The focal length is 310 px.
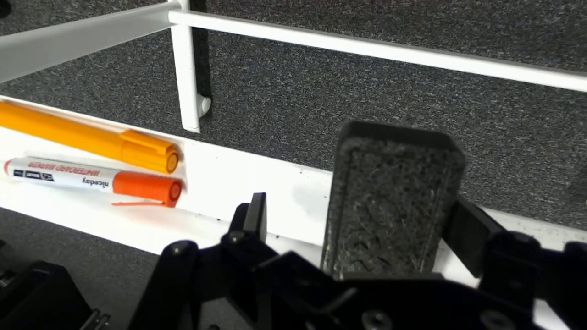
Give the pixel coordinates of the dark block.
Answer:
(390,206)

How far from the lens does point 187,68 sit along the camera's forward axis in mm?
930

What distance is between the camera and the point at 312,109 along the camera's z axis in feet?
3.31

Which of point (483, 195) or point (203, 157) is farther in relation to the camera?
point (483, 195)

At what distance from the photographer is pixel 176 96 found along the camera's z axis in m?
1.12

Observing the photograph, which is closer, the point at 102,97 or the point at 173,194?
the point at 173,194

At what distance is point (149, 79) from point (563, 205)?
4.626 feet

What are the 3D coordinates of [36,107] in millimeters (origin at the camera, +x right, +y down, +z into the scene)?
(-165, -37, 206)

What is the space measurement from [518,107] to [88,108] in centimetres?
148.6

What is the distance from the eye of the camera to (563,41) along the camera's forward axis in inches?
29.45

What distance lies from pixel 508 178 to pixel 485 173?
67 millimetres

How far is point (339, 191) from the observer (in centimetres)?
14.4

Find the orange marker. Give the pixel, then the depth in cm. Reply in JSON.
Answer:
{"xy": [86, 137], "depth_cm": 19.7}

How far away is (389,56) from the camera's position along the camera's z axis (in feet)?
2.33

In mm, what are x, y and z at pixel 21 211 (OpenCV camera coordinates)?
(-204, 36, 239)

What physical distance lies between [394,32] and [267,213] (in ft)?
2.58

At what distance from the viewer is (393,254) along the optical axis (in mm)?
151

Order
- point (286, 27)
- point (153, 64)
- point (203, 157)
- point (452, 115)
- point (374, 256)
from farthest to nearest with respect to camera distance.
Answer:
point (153, 64), point (452, 115), point (286, 27), point (203, 157), point (374, 256)

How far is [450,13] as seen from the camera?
77.5 centimetres
